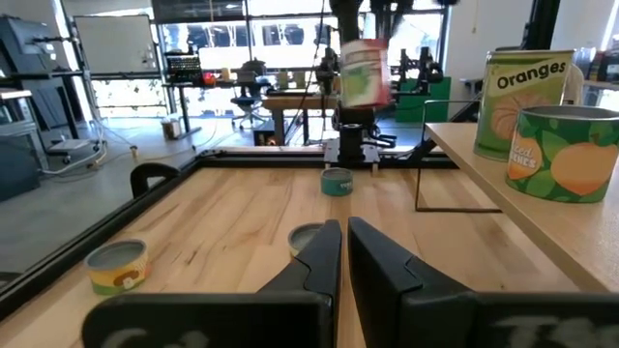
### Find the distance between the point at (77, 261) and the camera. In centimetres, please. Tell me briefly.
Depth: 40.8 cm.

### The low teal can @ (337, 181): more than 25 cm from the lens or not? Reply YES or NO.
YES

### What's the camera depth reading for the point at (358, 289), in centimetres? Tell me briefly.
I'd estimate 8.9 cm.

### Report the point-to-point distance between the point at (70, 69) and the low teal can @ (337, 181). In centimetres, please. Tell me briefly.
It comes to 453.6 cm.

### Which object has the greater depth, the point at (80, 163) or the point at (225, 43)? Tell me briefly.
The point at (225, 43) lies farther out.

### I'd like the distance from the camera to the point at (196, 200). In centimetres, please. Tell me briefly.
Around 58.4 cm.

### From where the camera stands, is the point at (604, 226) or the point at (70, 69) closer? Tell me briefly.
The point at (604, 226), it seems.

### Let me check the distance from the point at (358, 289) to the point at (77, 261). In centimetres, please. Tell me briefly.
Estimated: 46.0 cm.

